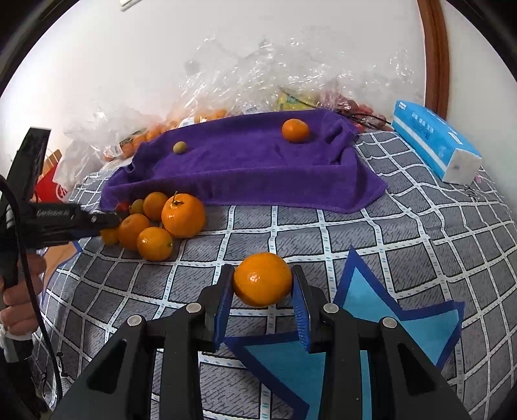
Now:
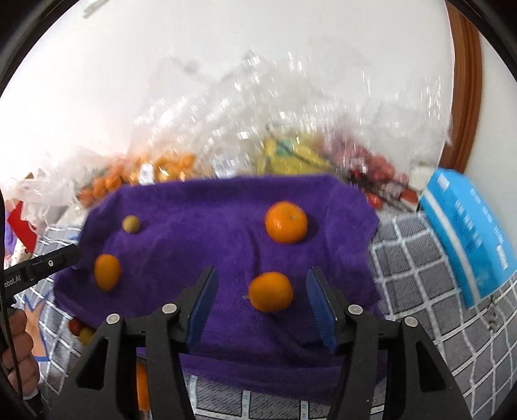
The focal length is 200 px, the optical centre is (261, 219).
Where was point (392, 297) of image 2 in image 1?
[373, 166]
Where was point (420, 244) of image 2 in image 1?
[392, 144]
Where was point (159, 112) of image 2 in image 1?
[198, 80]
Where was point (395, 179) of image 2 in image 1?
[373, 115]
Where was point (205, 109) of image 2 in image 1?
[232, 78]
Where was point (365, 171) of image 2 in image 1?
[349, 109]
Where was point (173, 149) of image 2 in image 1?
[209, 106]
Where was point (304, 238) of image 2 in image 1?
[308, 140]
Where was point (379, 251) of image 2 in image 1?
[361, 146]
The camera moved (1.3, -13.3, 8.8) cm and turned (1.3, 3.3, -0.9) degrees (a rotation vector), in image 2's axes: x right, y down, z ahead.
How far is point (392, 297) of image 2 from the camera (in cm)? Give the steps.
Match in image 1: (373, 166)
Lens distortion: too large to triangulate
Estimated depth ≈ 14.4 cm
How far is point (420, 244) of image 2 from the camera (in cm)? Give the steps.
Match in image 1: (392, 144)
Lens distortion: too large to triangulate
Estimated depth ≈ 16.5 cm
